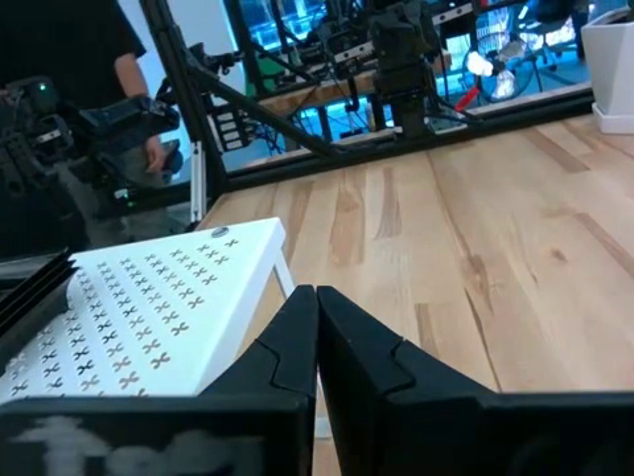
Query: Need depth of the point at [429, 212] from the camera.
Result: About 52.8 centimetres.
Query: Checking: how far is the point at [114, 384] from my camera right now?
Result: I'd estimate 13.4 centimetres.
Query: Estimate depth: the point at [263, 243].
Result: I'd estimate 19.9 centimetres.
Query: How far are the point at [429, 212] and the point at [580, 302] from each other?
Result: approx 21.6 centimetres
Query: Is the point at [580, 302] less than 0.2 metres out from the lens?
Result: No
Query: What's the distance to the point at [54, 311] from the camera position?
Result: Maybe 17.5 centimetres.
